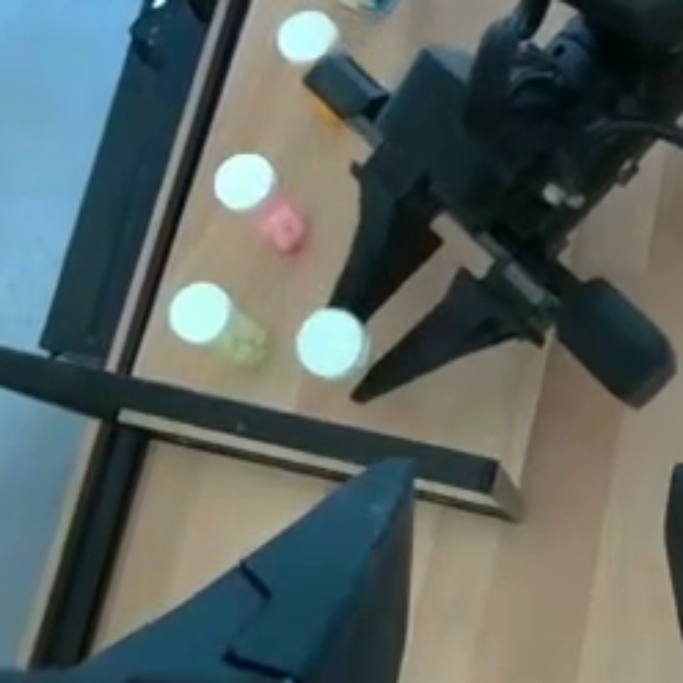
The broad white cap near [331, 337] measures 2.7 centimetres across.
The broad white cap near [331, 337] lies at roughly 33.8 centimetres from the camera.
